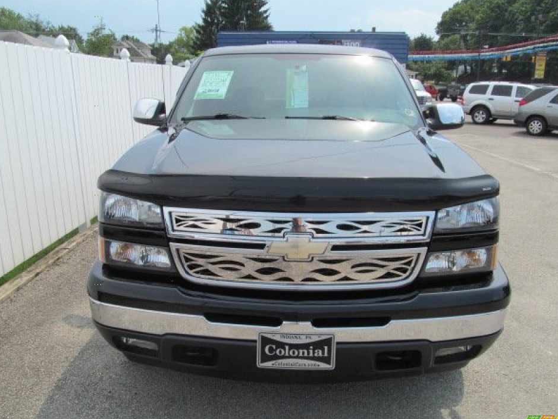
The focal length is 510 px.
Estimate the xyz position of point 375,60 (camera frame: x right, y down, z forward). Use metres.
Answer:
(0.73, -1.13, 3.87)

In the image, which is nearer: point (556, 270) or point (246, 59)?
point (246, 59)

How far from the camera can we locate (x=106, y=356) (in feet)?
10.4

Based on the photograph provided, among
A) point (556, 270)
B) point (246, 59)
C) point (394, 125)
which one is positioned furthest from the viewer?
point (556, 270)

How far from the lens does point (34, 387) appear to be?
112 inches

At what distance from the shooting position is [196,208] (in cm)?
214

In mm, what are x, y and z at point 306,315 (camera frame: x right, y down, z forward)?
(112, 437, 2099)

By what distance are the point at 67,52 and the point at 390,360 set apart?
191 inches

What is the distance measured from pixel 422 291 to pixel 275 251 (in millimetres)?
660

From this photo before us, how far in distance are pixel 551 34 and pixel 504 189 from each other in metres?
67.1

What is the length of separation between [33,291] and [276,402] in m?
2.51

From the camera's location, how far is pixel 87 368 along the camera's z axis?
9.93 feet

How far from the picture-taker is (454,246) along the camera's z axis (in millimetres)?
2198

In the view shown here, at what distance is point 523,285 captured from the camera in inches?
177

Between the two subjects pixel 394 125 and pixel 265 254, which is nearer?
pixel 265 254

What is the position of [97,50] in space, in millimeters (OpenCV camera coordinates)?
(-13203, -11594, 37250)

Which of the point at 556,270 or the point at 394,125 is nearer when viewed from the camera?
the point at 394,125

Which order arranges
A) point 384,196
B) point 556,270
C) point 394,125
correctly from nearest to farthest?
point 384,196
point 394,125
point 556,270

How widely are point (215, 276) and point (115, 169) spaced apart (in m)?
0.70

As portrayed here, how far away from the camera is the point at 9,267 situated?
13.9 feet

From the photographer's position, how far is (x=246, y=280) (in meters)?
2.18

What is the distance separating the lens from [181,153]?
251 cm

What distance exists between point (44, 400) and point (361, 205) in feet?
6.60
